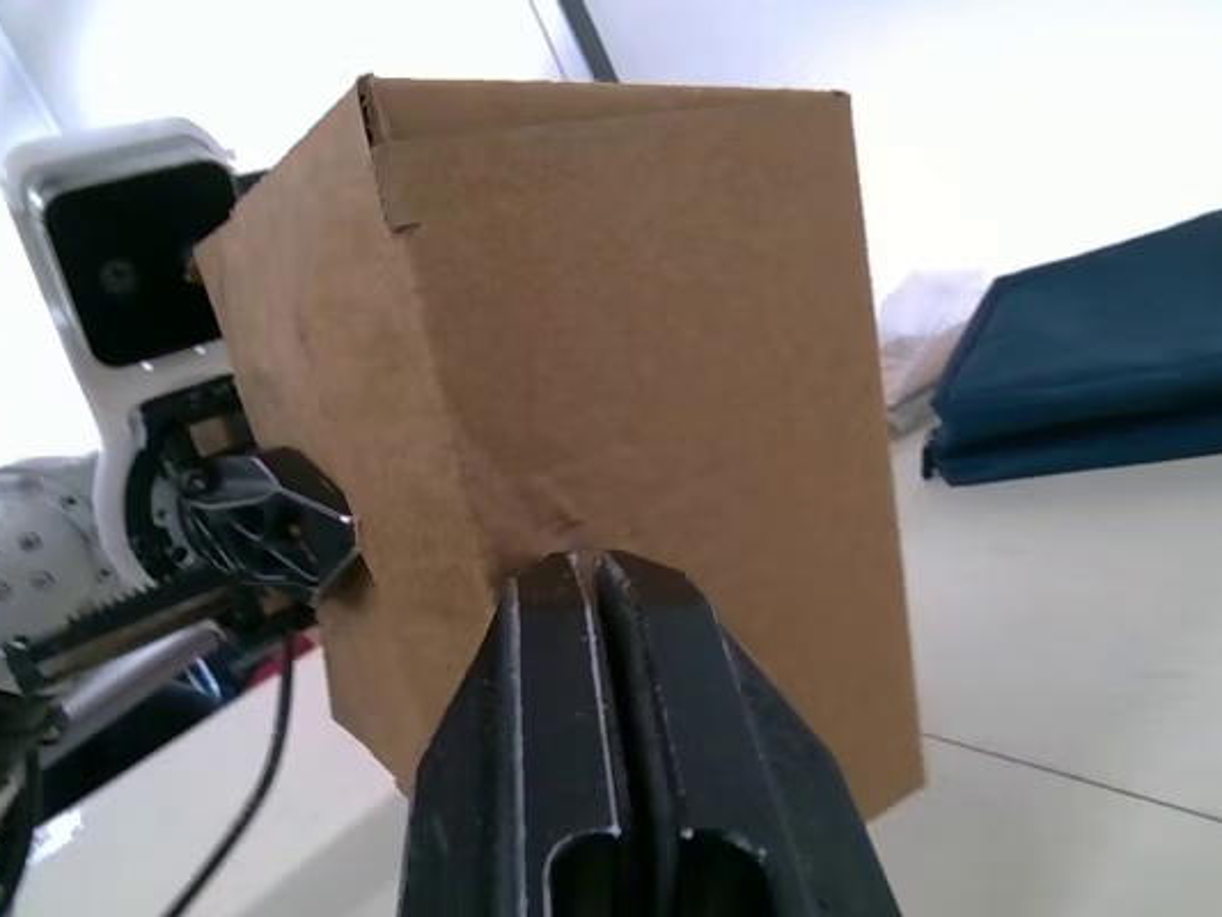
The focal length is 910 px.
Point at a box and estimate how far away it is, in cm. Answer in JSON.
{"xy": [549, 319], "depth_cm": 10.4}
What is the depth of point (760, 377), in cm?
12.1
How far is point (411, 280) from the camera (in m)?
0.094
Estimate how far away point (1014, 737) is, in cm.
31.3
